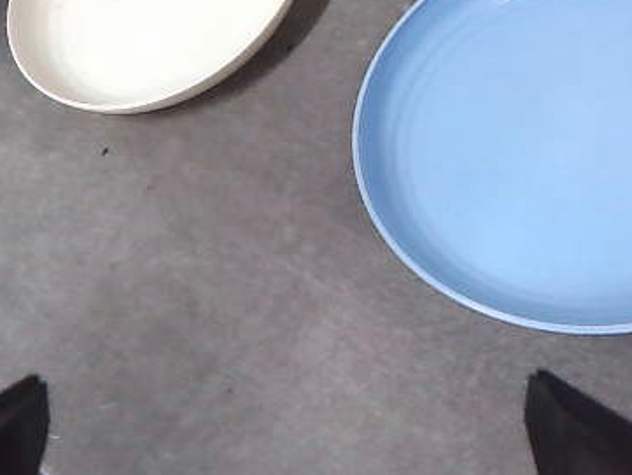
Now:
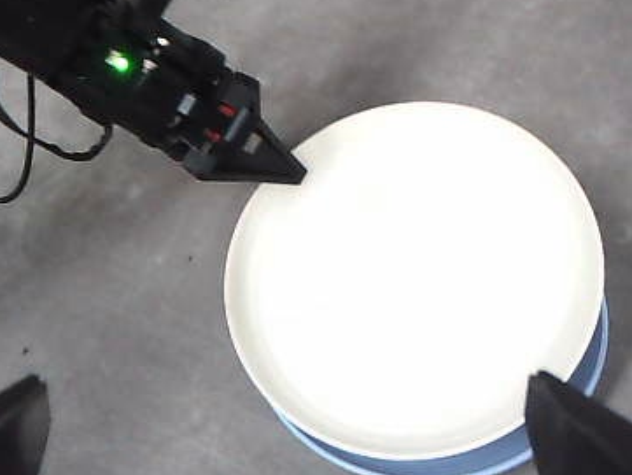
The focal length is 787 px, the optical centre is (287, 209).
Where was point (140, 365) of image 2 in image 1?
[227, 171]
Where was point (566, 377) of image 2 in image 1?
out of view
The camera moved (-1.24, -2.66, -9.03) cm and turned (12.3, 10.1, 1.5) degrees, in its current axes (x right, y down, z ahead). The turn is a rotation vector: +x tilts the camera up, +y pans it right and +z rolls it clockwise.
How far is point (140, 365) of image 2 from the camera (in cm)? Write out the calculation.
Same point in image 1: (227, 171)
Lens distortion: small
Corrected for the turn = (227, 171) rotated by (-12.3, -10.1, -1.5) degrees = (83, 347)
Parallax in x = 83 − 140 = -57 px
Pixels from centre = 83 − 287 = -204 px
Depth = (focal length × move right − pixels from centre × move ahead) / parallax = (787 × (-1.24) − (-204) × (-9.03)) / (-57) = (-975.88 − 1842.12) / (-57) = -2818 / (-57) = 49.4 cm
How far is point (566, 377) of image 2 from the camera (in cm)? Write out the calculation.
Same point in image 1: out of view, so can't triangulate
Depth ≈ 38.0 cm
